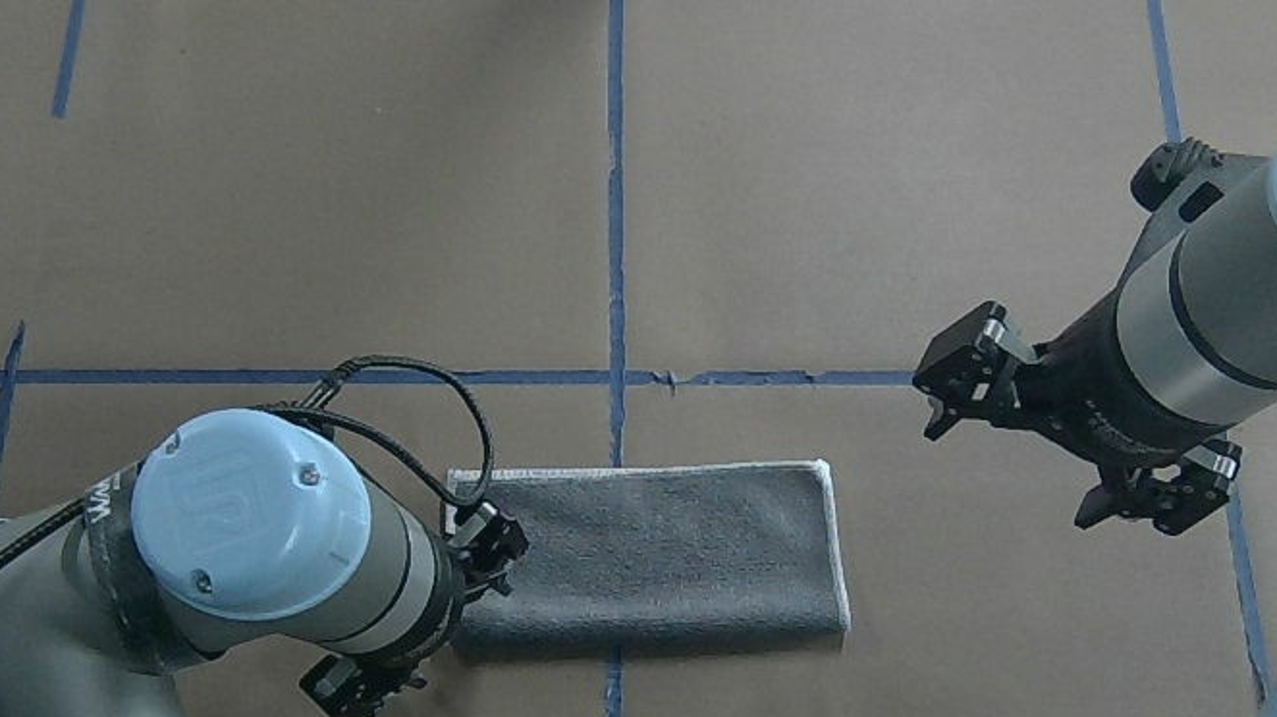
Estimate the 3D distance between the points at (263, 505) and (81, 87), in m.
0.642
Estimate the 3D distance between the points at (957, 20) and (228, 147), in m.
0.542
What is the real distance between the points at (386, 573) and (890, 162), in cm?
56.5
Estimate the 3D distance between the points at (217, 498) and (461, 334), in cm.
43.9
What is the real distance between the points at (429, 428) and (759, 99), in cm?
34.9
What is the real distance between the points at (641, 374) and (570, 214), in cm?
13.5
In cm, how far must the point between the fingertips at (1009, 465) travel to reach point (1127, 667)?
19.8
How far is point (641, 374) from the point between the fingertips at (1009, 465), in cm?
27.9
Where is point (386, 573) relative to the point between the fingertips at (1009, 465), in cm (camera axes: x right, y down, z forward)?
-30.0, 5.3, -14.6
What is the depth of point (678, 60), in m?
0.989
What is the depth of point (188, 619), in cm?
51.3
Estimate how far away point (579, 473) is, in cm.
86.3
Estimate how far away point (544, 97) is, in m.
0.979
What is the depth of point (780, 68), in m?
0.985
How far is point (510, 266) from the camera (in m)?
0.930
